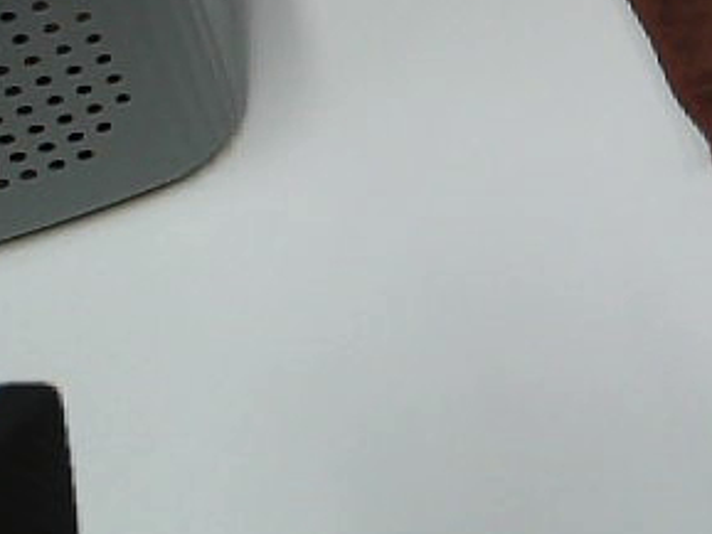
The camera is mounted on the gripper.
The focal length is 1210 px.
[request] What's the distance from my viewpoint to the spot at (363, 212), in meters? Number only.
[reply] 0.460
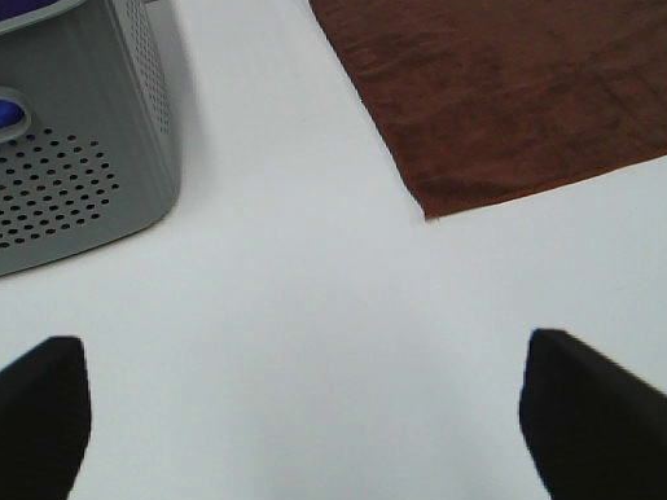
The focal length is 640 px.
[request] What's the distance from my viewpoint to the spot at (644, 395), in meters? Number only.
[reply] 0.096
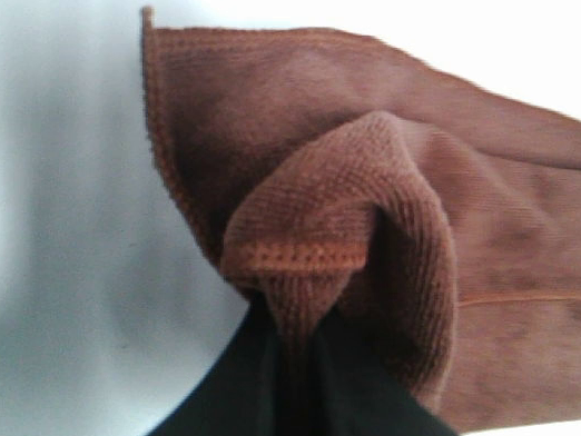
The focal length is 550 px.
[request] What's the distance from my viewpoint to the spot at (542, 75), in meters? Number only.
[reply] 0.246
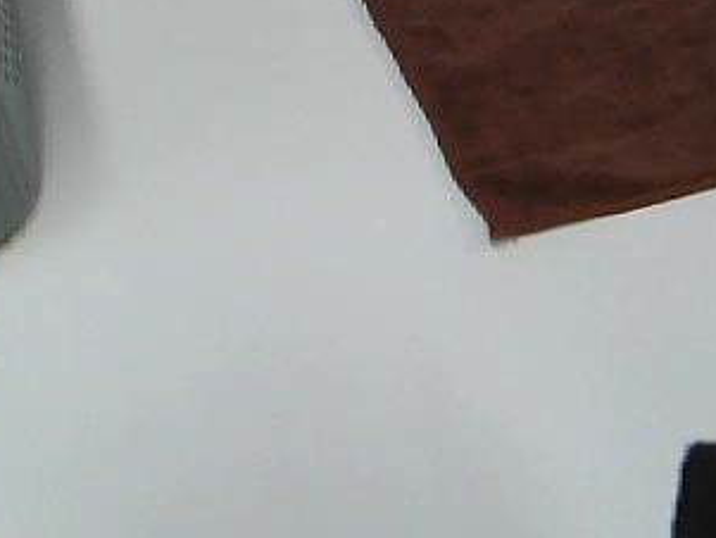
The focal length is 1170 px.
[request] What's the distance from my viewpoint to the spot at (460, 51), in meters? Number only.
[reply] 0.526
